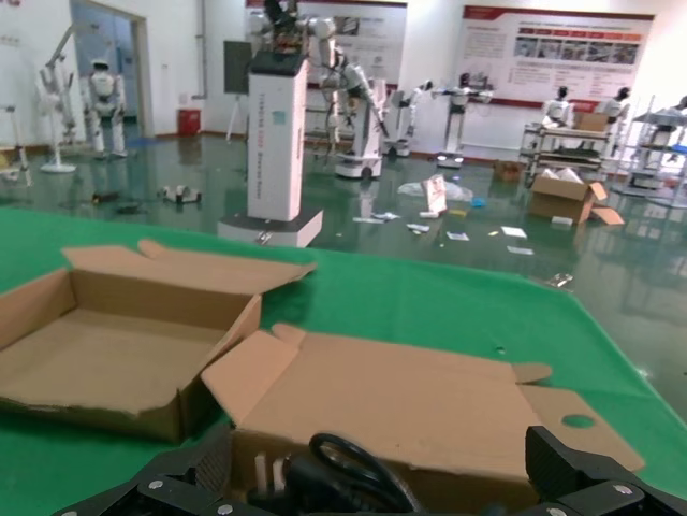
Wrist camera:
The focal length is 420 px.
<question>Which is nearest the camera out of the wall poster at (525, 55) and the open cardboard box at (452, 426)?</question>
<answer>The open cardboard box.</answer>
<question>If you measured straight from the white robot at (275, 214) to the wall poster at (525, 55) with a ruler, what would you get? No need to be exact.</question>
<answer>534 cm.</answer>
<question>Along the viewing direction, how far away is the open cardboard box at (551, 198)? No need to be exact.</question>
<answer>447 cm.</answer>
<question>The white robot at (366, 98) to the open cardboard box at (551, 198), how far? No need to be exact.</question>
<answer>240 cm.</answer>
